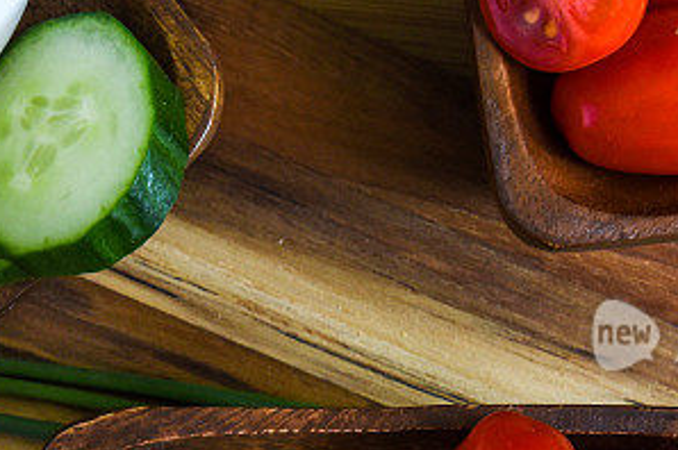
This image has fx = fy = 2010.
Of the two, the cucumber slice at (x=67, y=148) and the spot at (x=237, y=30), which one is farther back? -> Of the cucumber slice at (x=67, y=148) and the spot at (x=237, y=30), the more distant from the viewpoint is the spot at (x=237, y=30).
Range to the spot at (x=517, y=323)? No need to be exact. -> The distance between the lens and the spot at (x=517, y=323) is 0.35 m.
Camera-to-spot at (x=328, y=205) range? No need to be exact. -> The estimated depth of the spot at (x=328, y=205) from the camera is 0.35 m.
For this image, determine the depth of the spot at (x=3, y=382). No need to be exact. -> The range from the camera to the spot at (x=3, y=382) is 0.34 m.
